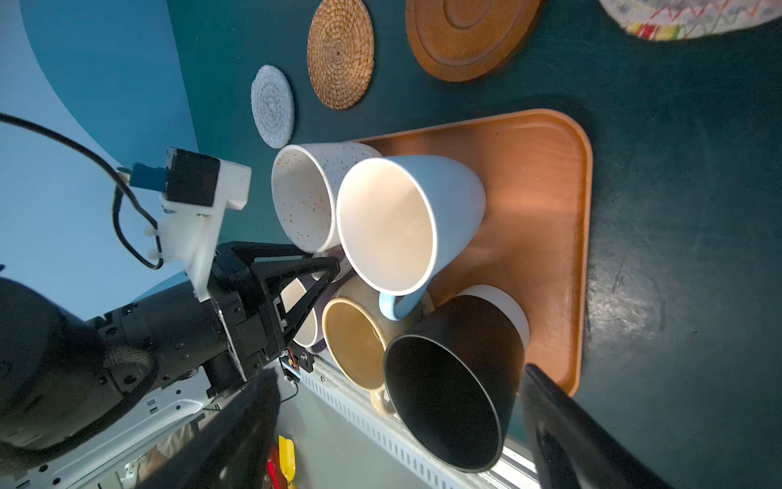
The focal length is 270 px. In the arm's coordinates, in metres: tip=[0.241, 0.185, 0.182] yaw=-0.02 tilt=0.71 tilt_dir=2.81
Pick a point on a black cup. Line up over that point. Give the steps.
Black cup: at (436, 377)
Where the gripper would land: (523, 246)
Error right in the image ≈ -0.039 m
Error up in the image ≈ -0.097 m
Image right, in the arm's axes = (cos(yaw), sin(yaw)) = (cos(-0.02), sin(-0.02)) = (1.000, -0.020)
Image up, in the arm's axes = (-sin(yaw), cos(yaw)) = (0.020, 1.000)
Move = error right · image right + error up · image up = -0.039 · (1.000, -0.020) + (-0.097) · (0.020, 1.000) = (-0.041, -0.096) m
Target = tip + move = (0.241, 0.185) + (-0.041, -0.096) = (0.200, 0.089) m
Distance to move = √((-0.041)² + (-0.096)²) = 0.104 m
Lined up before the move (within 0.02 m)? 0.104 ≥ 0.02, so no
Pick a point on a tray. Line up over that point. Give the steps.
Tray: at (528, 151)
Where the gripper would land: (523, 246)
Error right in the image ≈ -0.004 m
Error up in the image ≈ 0.069 m
Image right, in the arm's axes = (cos(yaw), sin(yaw)) = (cos(-0.02), sin(-0.02)) = (1.000, -0.020)
Image up, in the arm's axes = (-sin(yaw), cos(yaw)) = (0.020, 1.000)
Move = error right · image right + error up · image up = -0.004 · (1.000, -0.020) + 0.069 · (0.020, 1.000) = (-0.003, 0.069) m
Target = tip + move = (0.241, 0.185) + (-0.003, 0.069) = (0.238, 0.254) m
Distance to move = √((-0.003)² + 0.069²) = 0.069 m
Lined up before the move (within 0.02 m)? 0.069 ≥ 0.02, so no
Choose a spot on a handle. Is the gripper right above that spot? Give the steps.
Handle: at (395, 309)
Where the gripper would land: (523, 246)
Error right in the image ≈ -0.062 m
Error up in the image ≈ -0.036 m
Image right, in the arm's axes = (cos(yaw), sin(yaw)) = (cos(-0.02), sin(-0.02)) = (1.000, -0.020)
Image up, in the arm's axes = (-sin(yaw), cos(yaw)) = (0.020, 1.000)
Move = error right · image right + error up · image up = -0.062 · (1.000, -0.020) + (-0.036) · (0.020, 1.000) = (-0.063, -0.035) m
Target = tip + move = (0.241, 0.185) + (-0.063, -0.035) = (0.178, 0.150) m
Distance to move = √((-0.063)² + (-0.035)²) = 0.072 m
Lined up (within 0.02 m)? 0.072 ≥ 0.02, so no
